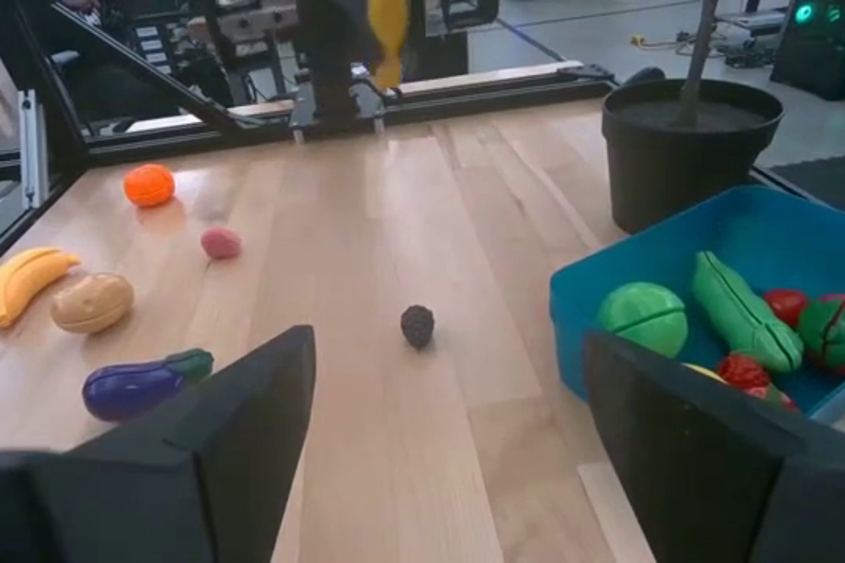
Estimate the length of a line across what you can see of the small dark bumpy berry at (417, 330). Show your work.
Physical size ≈ 2.8 cm
Edge pixels: (417, 305), (417, 347)
Size in pixels = 347 - 305 = 42 px
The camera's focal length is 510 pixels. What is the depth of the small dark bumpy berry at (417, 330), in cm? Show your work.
Distance = focal length · physical size / size in pixels = 510 · 2.8 / 42 = 34.0 cm
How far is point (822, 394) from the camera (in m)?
0.270
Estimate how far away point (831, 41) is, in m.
2.699
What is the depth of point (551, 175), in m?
0.521
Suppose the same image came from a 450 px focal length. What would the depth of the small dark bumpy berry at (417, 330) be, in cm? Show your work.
Distance = focal length · physical size / size in pixels = 450 · 2.8 / 42 = 30.0 cm
